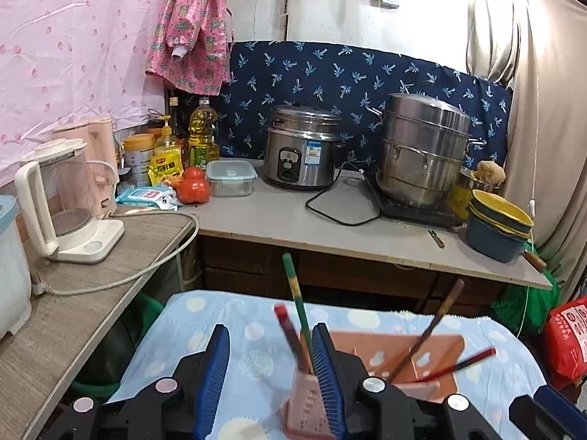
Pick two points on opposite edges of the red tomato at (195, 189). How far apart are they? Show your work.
Physical span ~ 9.2 cm
Edges: (176, 191), (209, 189)
Span in the image = sqrt((209 - 176)**2 + (191 - 189)**2) = 33 px
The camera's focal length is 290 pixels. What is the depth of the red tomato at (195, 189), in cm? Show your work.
Depth = focal length * physical span / span in the image = 290 * 9.2 / 33 = 80.8 cm
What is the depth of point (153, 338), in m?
0.422
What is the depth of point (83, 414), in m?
0.058
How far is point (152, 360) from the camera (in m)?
0.383
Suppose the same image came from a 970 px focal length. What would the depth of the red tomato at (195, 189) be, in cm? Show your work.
Depth = focal length * physical span / span in the image = 970 * 9.2 / 33 = 270.4 cm
